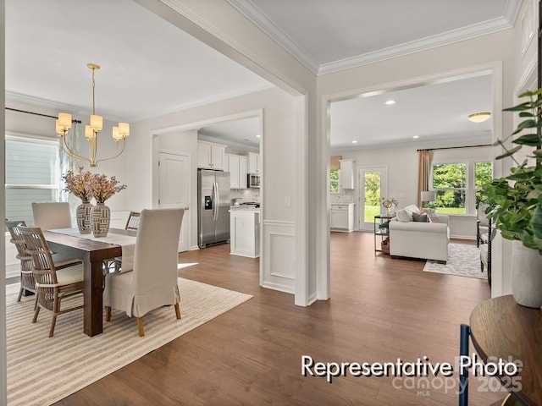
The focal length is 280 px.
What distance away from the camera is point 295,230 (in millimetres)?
3307

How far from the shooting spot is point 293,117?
138 inches

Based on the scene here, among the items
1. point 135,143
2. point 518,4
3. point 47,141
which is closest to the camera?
point 518,4

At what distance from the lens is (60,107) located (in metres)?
4.68

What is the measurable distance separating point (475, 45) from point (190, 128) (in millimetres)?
3794

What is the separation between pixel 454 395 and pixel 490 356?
1.38m

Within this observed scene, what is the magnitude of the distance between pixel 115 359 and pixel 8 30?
118 inches

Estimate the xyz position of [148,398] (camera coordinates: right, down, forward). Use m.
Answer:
(-0.74, 1.18, 1.71)

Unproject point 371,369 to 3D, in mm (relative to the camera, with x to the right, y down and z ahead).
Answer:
(703, 1165, 1994)

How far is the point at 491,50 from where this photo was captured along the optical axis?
2.44 metres

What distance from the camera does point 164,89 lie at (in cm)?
398

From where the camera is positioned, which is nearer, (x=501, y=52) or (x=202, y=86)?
(x=501, y=52)

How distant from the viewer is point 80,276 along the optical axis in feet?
8.68

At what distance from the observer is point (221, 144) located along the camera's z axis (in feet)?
24.2

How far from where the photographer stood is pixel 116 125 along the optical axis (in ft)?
18.0

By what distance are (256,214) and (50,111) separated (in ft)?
12.5

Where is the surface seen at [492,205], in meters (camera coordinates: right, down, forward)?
(0.83, 0.01, 1.06)

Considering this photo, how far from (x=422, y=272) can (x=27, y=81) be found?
6200 millimetres

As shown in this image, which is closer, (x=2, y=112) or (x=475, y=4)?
(x=2, y=112)

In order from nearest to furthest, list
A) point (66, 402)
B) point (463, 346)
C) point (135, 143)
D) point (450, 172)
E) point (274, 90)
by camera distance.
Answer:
point (463, 346) < point (66, 402) < point (274, 90) < point (135, 143) < point (450, 172)

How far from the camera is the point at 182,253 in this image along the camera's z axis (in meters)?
5.83

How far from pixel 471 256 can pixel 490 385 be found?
169 inches

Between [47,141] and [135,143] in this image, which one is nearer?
[47,141]
